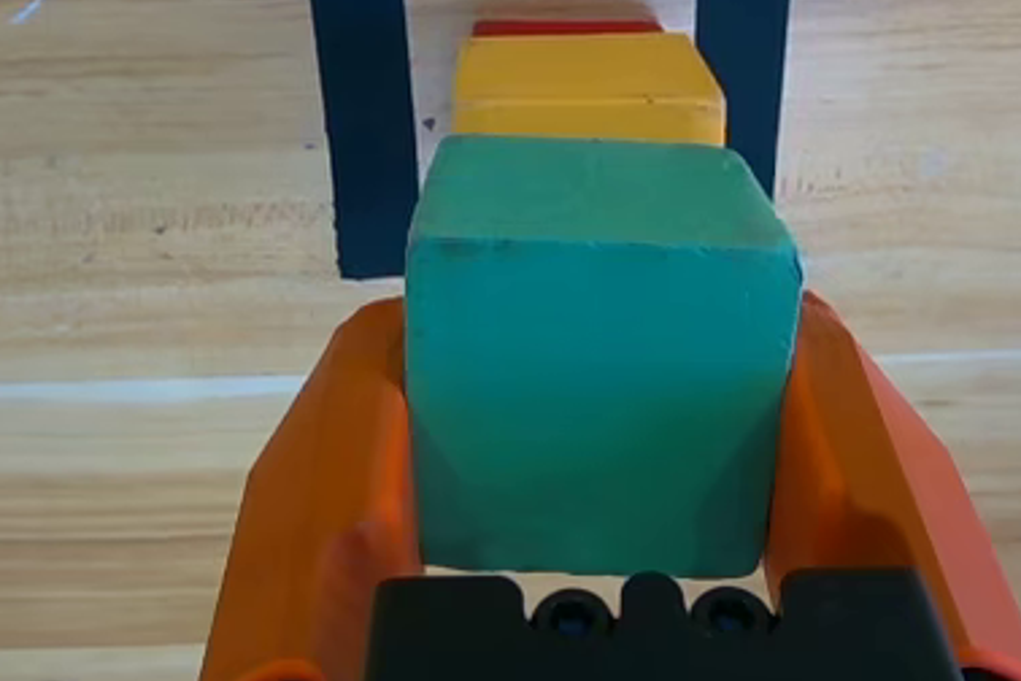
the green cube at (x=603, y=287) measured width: 4.0 centimeters
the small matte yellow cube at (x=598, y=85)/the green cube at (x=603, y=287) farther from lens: the small matte yellow cube
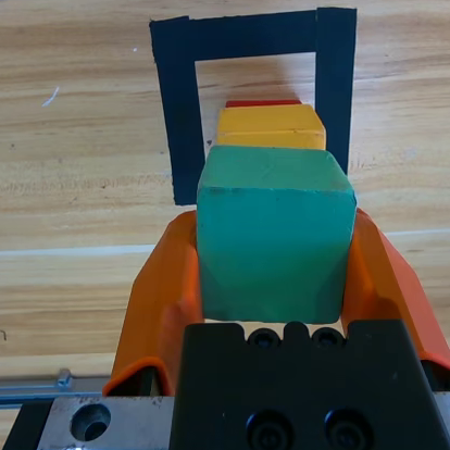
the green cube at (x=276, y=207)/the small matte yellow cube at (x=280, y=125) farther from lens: the small matte yellow cube
